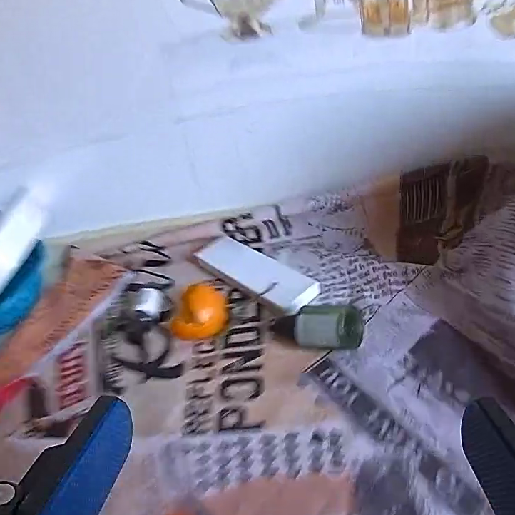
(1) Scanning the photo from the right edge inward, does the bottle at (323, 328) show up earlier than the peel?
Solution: yes
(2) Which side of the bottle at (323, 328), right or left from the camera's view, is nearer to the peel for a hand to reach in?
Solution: left
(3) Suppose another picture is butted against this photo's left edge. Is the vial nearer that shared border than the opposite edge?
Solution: yes
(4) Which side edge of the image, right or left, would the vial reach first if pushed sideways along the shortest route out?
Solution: left
